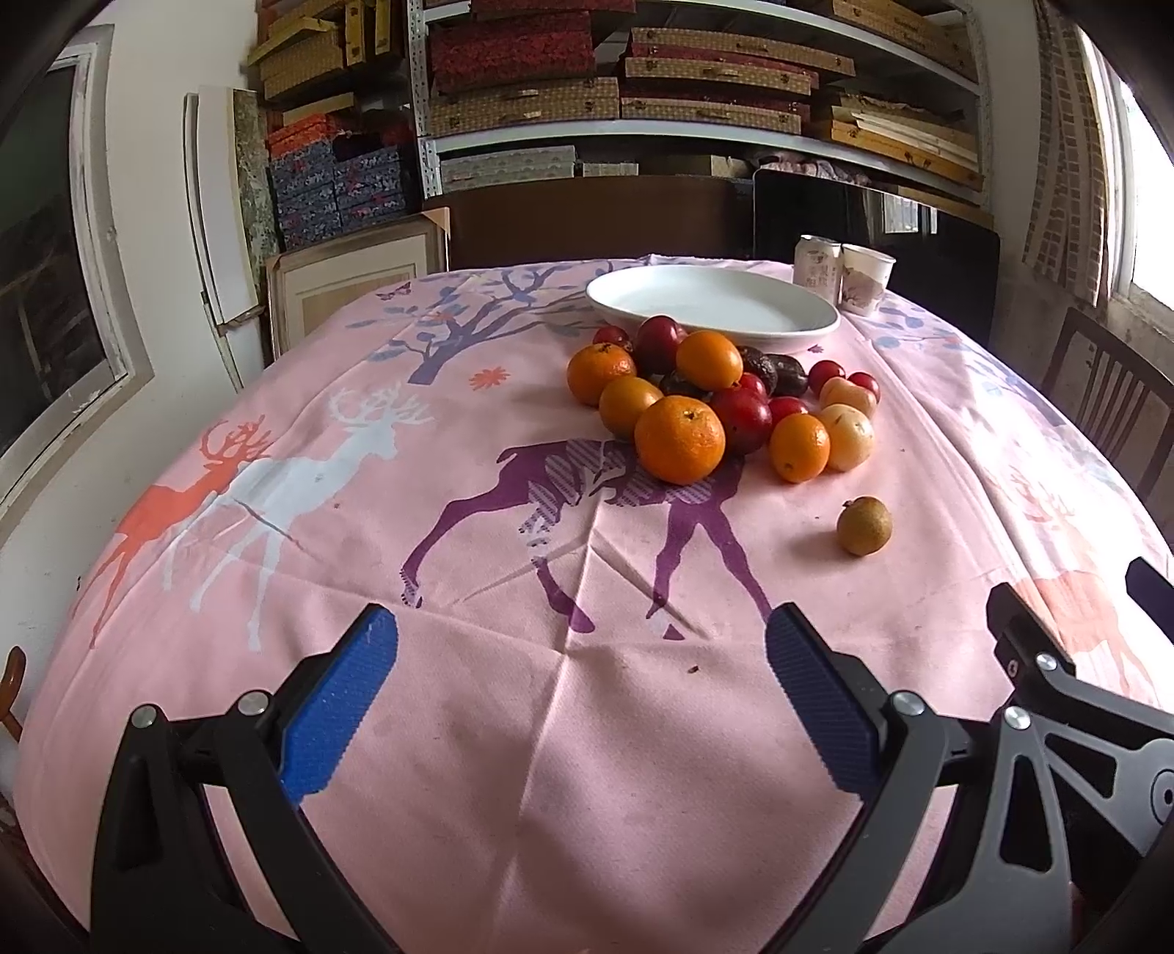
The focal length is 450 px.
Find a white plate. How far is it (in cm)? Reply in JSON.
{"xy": [764, 312], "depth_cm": 44.9}
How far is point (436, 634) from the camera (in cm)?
16.9
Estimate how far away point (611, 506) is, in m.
0.227
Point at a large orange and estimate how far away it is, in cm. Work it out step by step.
Pixel: (679, 432)
Endpoints: (652, 406), (707, 475)
Size in pixels = √((707 − 652)² + (475 − 406)²) = 88 px
Actual size ≈ 4.5 cm
Depth = focal length × actual size / size in pixels = 450 × 4.5 / 88 = 23.0 cm
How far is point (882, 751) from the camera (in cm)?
5.4
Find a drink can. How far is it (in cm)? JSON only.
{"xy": [817, 256], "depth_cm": 44.7}
